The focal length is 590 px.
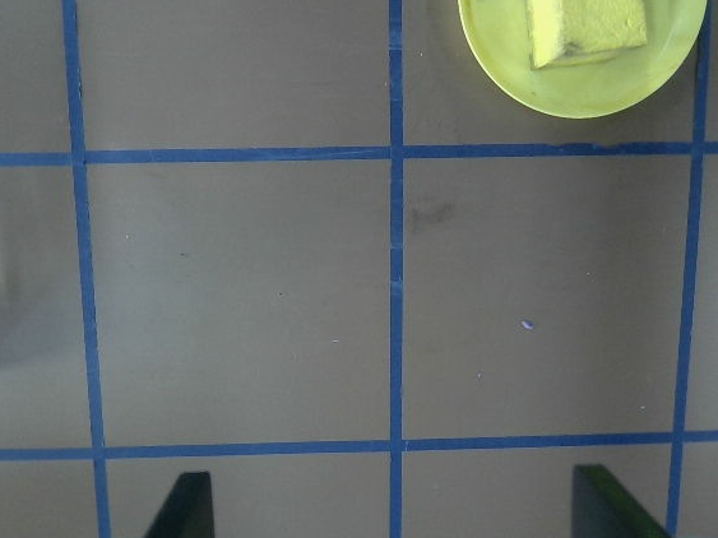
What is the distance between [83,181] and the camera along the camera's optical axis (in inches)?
17.49

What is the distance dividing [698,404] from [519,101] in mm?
297

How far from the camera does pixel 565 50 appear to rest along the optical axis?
15.23 inches

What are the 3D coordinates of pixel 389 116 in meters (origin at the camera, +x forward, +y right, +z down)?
(0.449, 0.023, -0.116)

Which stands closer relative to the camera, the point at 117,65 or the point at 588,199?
the point at 117,65

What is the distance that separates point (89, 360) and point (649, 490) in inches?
18.86

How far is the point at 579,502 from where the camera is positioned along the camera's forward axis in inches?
5.61

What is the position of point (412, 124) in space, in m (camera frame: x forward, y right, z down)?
(0.451, 0.041, -0.111)

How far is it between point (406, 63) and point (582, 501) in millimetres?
369

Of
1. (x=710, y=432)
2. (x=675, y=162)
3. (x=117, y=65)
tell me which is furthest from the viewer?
(x=710, y=432)

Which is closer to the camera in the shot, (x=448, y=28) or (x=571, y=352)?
(x=448, y=28)

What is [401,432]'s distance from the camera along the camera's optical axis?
1.607 feet

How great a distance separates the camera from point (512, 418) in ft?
1.62

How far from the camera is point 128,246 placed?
45.4 cm

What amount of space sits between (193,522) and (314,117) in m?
0.36

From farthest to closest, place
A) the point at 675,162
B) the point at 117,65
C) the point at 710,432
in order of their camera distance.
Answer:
the point at 710,432 → the point at 675,162 → the point at 117,65

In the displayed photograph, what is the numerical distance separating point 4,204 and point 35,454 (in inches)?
8.02

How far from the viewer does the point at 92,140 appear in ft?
1.44

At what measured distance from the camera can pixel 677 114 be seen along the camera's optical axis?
1.512 feet

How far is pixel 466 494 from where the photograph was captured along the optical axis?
502mm

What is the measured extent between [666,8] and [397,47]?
8.06 inches

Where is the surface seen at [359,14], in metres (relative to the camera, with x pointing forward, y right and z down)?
(0.436, 0.000, -0.189)
